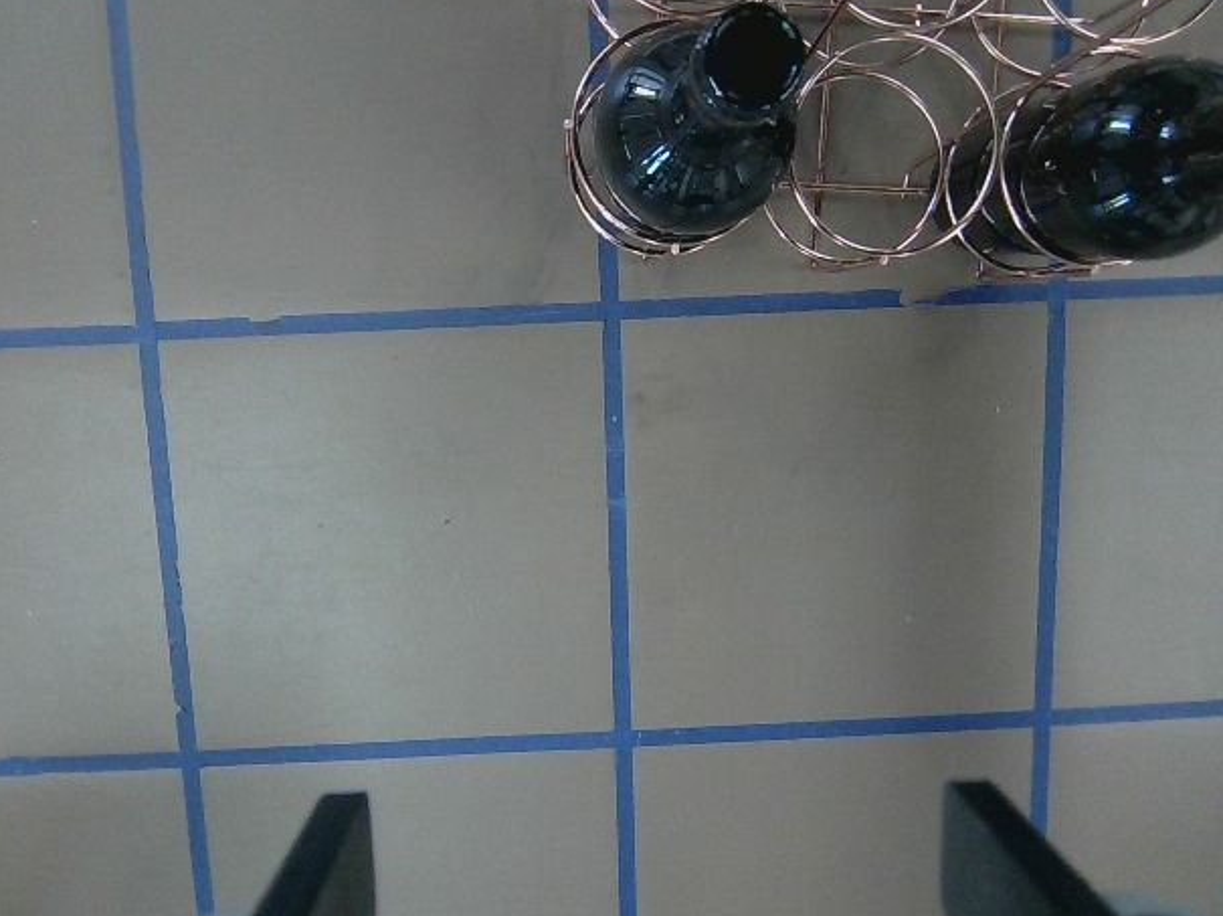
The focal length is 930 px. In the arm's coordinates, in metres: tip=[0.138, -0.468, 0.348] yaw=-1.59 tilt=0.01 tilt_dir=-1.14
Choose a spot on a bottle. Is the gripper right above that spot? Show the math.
Bottle: pixel (708, 174)
Where the gripper would land: (601, 512)
Offset right in the image ≈ 0.032 m
Offset up in the image ≈ 0.140 m
Image right, in the arm's axes = (cos(yaw), sin(yaw)) = (cos(-1.59), sin(-1.59)) = (-0.019, -1.000)
Image up, in the arm's axes = (-sin(yaw), cos(yaw)) = (1.000, -0.019)
Move = offset right · image right + offset up · image up = 0.032 · (-0.019, -1.000) + 0.140 · (1.000, -0.019) = (0.139, -0.035) m
Target = tip + move = (0.138, -0.468) + (0.139, -0.035) = (0.277, -0.503) m
Length of the move = √(0.139² + (-0.035)²) = 0.143 m
Lined up (within 0.02 m)? 0.143 ≥ 0.02, so no
